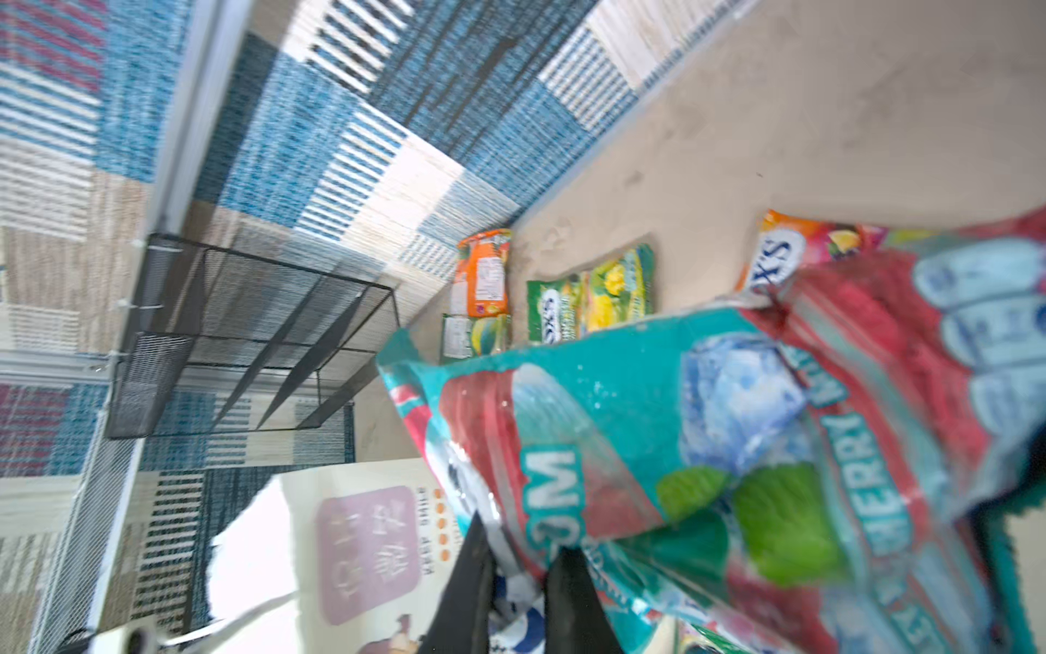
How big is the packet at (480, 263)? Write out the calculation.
Actual size: about 12.4 cm
Opposite edges: (478, 317), (482, 232)
Apparent size = sqrt((482 - 478)^2 + (317 - 232)^2) = 85 px
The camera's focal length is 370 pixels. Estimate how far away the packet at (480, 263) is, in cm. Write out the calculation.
Distance = focal length * actual size / apparent size = 370 * 12.4 / 85 = 54.0 cm
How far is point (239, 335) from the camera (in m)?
0.671
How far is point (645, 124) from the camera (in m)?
0.439
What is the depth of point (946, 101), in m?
0.267
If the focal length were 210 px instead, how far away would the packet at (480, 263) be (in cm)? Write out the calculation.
Distance = focal length * actual size / apparent size = 210 * 12.4 / 85 = 30.6 cm
